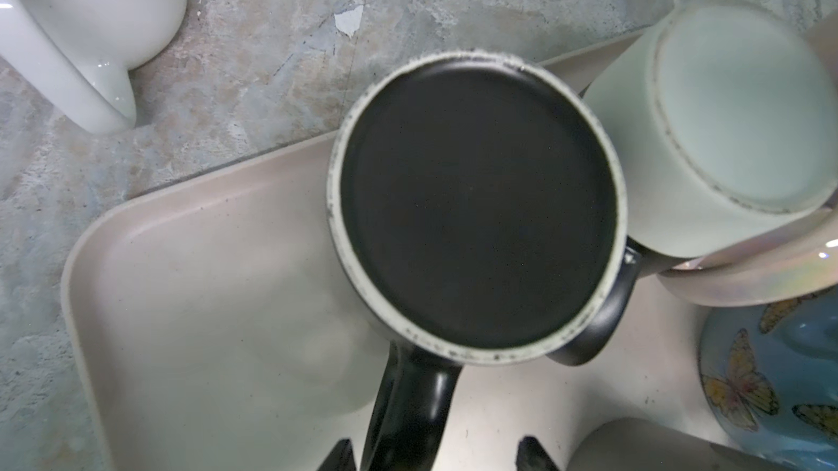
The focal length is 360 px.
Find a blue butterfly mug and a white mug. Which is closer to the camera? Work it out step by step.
Blue butterfly mug: pixel (829, 371), depth ≈ 13.9 cm
White mug: pixel (715, 103), depth ≈ 10.2 cm
Depths: 10.2 < 13.9
Answer: white mug
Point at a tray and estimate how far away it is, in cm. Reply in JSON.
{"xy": [230, 353], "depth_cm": 16.1}
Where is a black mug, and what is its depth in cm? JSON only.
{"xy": [490, 260], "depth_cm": 8.9}
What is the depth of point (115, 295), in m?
0.16
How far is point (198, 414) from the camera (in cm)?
15.5
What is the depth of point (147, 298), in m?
0.16
